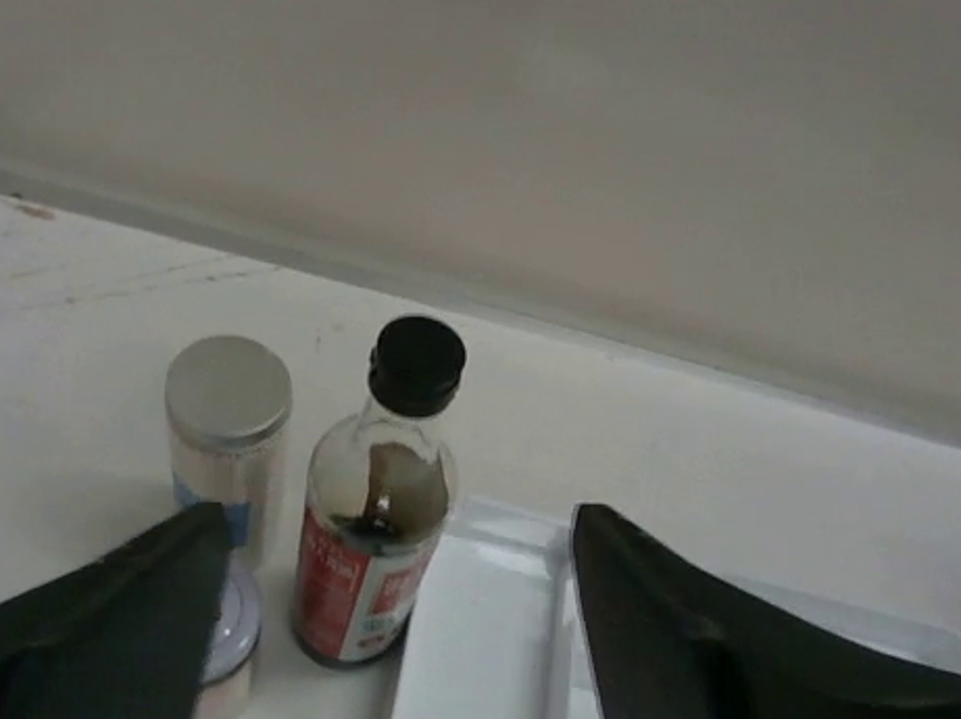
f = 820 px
Compared with the jaws, the white-lidded jar at pixel (x=226, y=384) is off to the left.
The remaining forward travel before the fingers are even with the white-lidded jar at pixel (x=226, y=384) is 17 centimeters.
